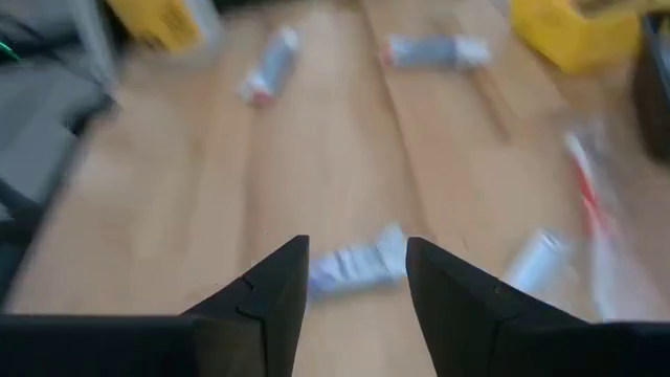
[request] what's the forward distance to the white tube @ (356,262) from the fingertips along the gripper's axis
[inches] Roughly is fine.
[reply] 3 inches
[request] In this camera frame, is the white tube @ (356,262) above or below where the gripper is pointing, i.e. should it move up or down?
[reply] down
